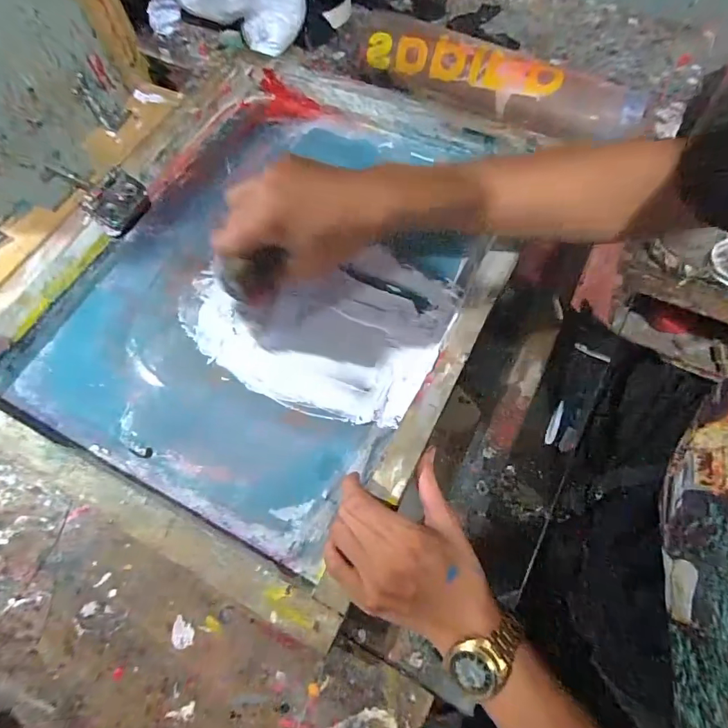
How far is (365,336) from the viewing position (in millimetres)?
432

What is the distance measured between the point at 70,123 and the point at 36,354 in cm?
34.7

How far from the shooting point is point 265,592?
31.0 centimetres

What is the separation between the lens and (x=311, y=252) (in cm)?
34.4

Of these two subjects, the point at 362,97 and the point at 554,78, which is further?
the point at 362,97

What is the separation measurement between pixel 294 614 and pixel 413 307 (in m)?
0.295

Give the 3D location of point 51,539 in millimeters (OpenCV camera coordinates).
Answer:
(-271, 153, 372)

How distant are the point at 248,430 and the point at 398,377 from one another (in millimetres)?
152

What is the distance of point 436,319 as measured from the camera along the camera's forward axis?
1.431ft

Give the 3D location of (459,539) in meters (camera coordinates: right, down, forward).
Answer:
(0.071, 0.131, 0.312)

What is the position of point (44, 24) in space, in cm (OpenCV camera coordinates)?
(-38.1, -40.3, 52.9)

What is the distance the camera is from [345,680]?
12.55 inches

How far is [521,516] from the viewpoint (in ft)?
1.189

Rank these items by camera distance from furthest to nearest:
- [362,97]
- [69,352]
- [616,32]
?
[616,32] → [362,97] → [69,352]

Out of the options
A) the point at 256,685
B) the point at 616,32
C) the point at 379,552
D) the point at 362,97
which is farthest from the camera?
the point at 616,32

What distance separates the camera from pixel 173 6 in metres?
0.641

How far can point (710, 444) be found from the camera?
0.973ft

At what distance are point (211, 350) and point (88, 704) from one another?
0.983 ft

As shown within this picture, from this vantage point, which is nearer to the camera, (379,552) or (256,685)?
(379,552)

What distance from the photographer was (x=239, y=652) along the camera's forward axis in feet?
1.084

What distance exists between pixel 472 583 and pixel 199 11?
802 mm

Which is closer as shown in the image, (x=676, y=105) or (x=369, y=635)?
(x=369, y=635)

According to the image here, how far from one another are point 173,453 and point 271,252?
0.208 meters
